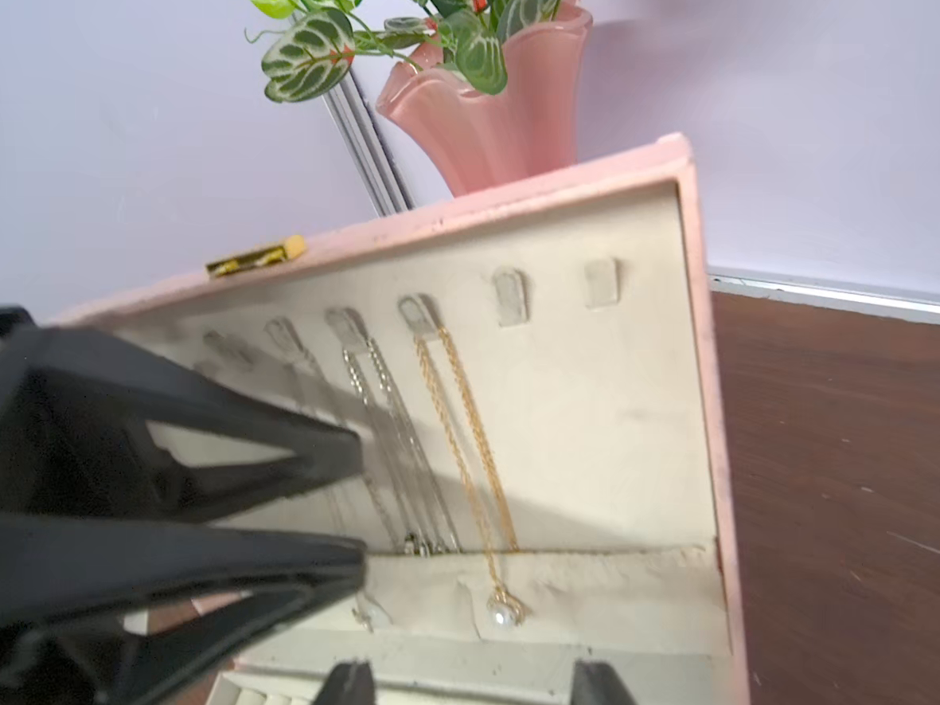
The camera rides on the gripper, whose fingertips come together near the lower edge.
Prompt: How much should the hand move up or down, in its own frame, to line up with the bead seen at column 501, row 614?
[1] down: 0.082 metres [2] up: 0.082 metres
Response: 1

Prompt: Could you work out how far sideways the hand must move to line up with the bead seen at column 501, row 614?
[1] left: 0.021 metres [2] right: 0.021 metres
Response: 2

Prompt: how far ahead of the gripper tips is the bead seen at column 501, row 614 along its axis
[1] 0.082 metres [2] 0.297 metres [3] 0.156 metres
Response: 1

